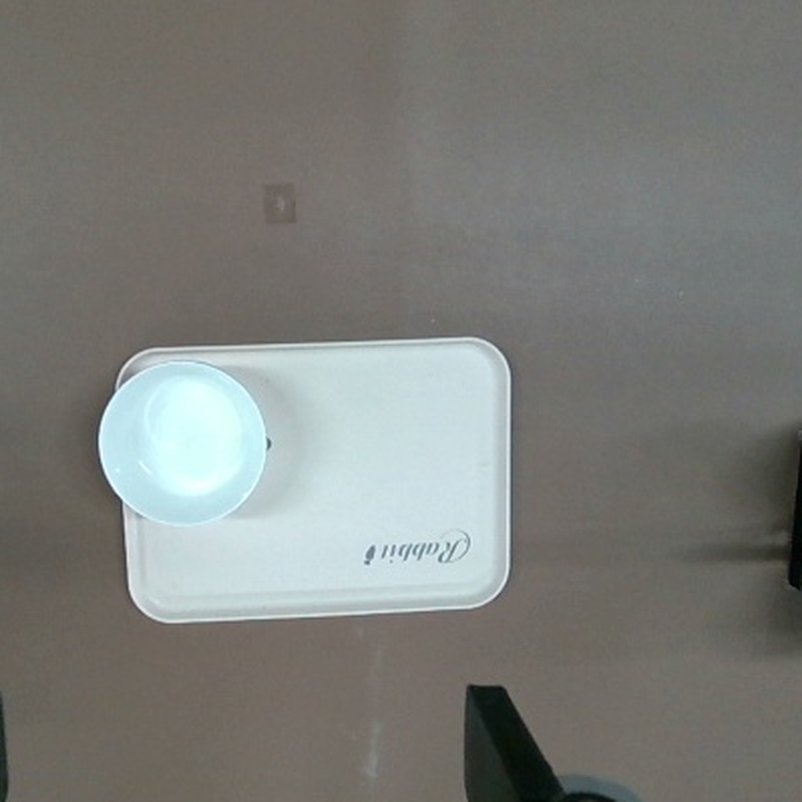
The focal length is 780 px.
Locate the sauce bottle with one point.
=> not in frame
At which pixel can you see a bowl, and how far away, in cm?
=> 179,447, 59.3 cm
